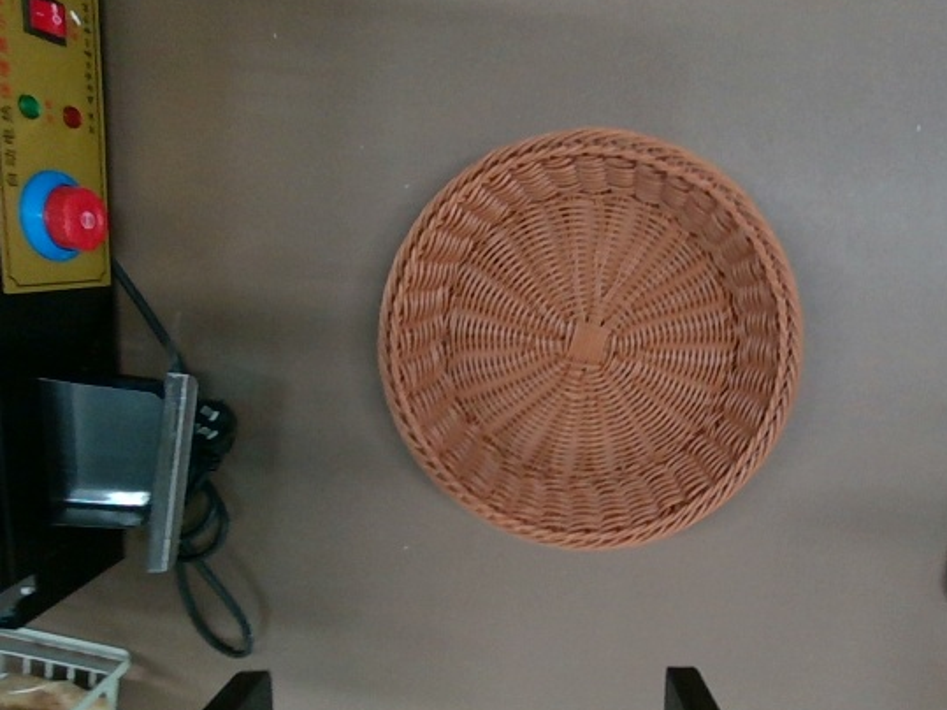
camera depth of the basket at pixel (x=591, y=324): 20.1in
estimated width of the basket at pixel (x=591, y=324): 11.4in
